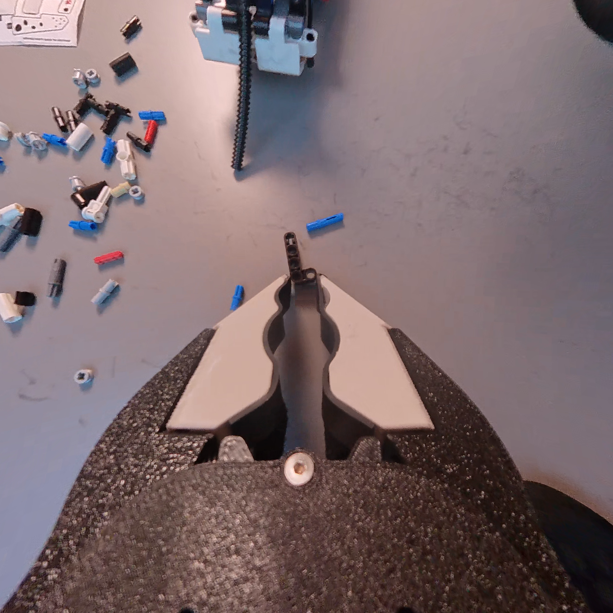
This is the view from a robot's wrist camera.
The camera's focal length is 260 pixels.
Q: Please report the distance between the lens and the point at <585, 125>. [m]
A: It's roughly 0.178 meters from the lens.
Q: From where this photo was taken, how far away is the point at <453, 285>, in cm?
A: It's roughly 16.0 centimeters from the lens.
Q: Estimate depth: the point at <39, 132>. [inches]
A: 6.8 inches, roughly.
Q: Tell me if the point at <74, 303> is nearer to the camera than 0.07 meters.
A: No
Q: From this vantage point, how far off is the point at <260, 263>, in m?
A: I'd say 0.161 meters.
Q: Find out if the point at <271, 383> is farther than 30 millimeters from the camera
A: Yes
